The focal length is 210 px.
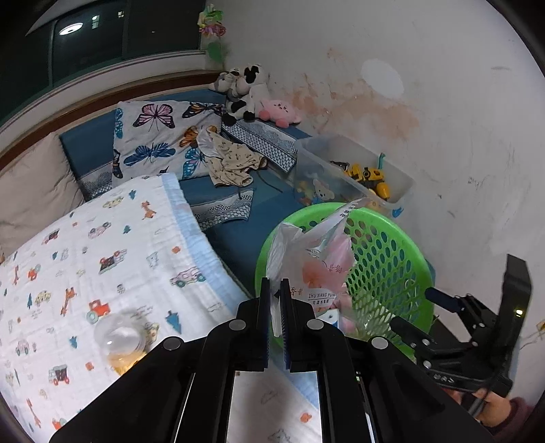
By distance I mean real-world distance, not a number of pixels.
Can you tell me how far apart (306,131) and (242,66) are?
27.16 inches

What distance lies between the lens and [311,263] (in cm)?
15.0

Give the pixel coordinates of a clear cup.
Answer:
(117,335)

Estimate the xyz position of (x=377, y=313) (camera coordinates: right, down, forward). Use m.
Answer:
(0.206, 0.159, 0.352)

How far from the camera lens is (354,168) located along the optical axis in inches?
26.25

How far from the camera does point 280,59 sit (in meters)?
0.861

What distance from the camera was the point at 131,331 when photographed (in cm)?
19.6

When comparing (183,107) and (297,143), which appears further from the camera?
(183,107)

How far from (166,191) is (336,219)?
1.142 ft

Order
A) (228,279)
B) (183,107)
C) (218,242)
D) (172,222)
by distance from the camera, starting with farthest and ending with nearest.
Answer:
(183,107)
(218,242)
(172,222)
(228,279)

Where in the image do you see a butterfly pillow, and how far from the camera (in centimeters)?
(156, 136), 81.5 centimeters

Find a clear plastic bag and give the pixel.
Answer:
(316, 259)

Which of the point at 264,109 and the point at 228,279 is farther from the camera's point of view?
the point at 264,109

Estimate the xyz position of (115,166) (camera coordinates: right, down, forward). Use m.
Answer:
(-0.753, -0.317, 0.771)

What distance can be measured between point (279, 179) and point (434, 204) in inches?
27.77

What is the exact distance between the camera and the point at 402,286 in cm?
30.6

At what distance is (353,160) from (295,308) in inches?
35.51

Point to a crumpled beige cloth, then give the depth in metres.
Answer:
(231, 163), 0.922 metres

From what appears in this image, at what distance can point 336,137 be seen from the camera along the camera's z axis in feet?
2.866

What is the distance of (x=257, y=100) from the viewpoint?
956 millimetres

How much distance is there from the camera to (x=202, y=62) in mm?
1322
